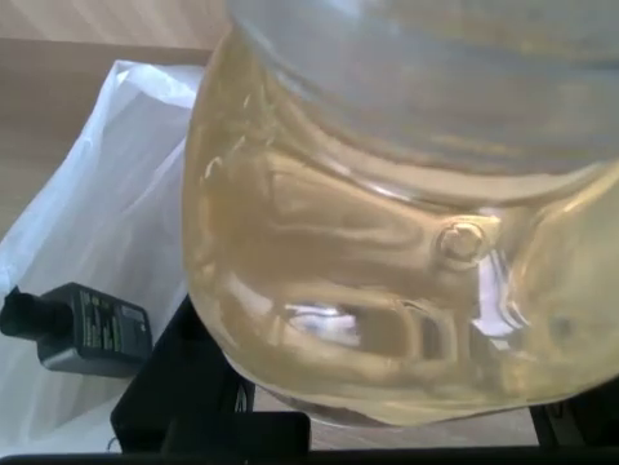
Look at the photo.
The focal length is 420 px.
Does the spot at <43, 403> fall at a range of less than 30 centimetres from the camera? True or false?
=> false
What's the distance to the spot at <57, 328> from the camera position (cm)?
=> about 33.7 centimetres
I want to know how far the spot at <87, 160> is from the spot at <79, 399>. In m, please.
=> about 0.233 metres
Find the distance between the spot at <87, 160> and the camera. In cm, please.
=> about 36.6 centimetres
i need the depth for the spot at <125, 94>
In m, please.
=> about 0.376 metres
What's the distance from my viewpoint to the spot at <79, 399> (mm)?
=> about 424 millimetres
